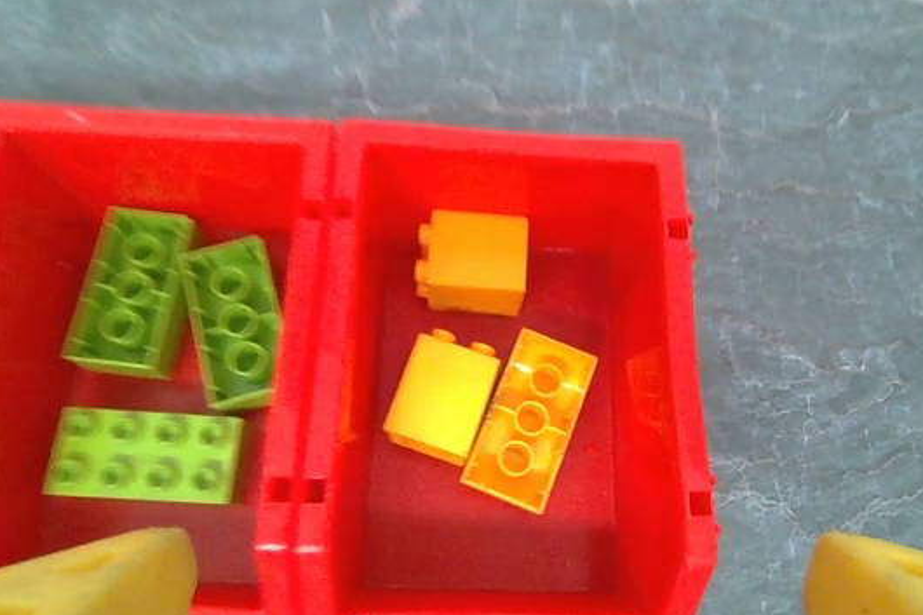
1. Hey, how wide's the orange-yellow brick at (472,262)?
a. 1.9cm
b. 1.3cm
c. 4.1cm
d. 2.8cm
c.
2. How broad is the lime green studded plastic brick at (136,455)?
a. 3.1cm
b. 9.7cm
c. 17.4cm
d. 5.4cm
a.
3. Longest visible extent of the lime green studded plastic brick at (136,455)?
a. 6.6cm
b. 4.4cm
a.
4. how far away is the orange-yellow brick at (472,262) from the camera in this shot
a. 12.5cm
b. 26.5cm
b.
